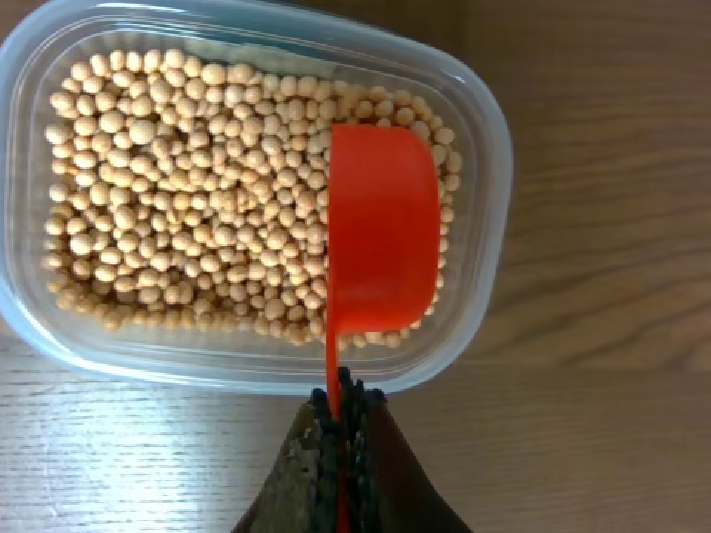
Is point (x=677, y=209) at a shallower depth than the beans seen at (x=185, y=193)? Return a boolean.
false
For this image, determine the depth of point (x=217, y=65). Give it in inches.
approx. 6.0 inches
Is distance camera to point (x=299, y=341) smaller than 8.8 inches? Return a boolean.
true
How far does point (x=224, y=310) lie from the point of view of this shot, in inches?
approx. 6.9 inches
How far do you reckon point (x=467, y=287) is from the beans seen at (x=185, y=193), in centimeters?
approx. 10.3 centimeters
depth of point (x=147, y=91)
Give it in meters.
approx. 0.152 meters
